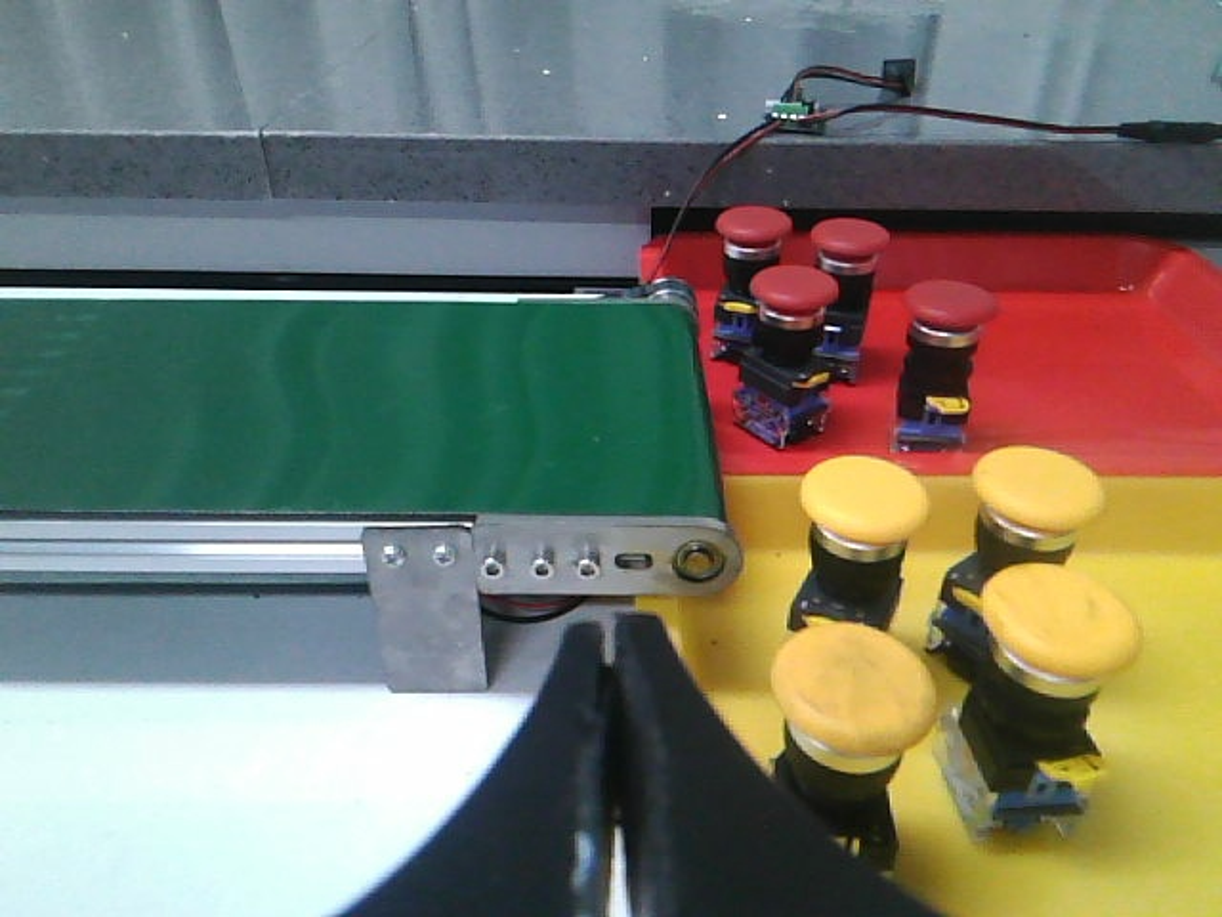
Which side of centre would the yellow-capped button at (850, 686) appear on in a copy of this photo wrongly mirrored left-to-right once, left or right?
left
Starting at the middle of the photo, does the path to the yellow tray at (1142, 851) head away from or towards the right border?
towards
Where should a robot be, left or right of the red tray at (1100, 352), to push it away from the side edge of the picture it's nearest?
right
